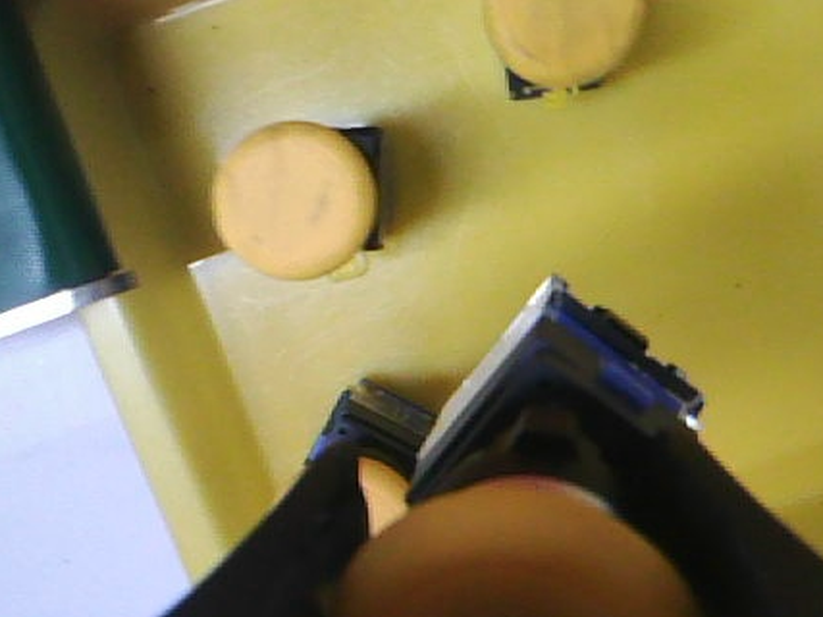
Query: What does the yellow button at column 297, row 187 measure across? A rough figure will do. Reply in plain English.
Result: The span of the yellow button at column 297, row 187 from edge to edge is 0.04 m.
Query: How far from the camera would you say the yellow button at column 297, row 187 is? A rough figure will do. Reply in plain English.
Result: The yellow button at column 297, row 187 has a depth from the camera of 0.22 m.
